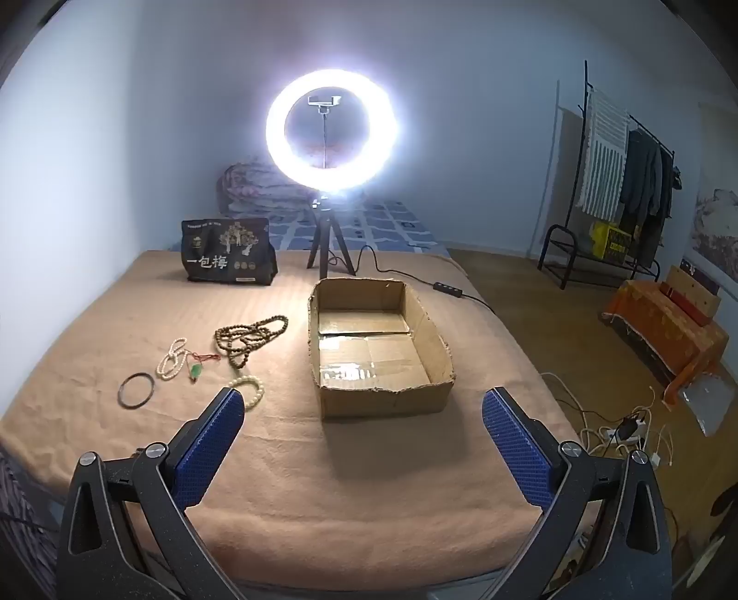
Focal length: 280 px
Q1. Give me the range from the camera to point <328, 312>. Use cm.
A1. 51.7 cm.

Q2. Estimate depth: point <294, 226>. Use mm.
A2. That's 1066 mm.

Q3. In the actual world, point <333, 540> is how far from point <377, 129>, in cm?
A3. It comes to 62.8 cm.

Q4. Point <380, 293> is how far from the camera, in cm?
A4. Depth: 52.8 cm.

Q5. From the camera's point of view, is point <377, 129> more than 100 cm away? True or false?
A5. False.

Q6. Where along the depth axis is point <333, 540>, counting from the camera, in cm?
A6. 19.9 cm.

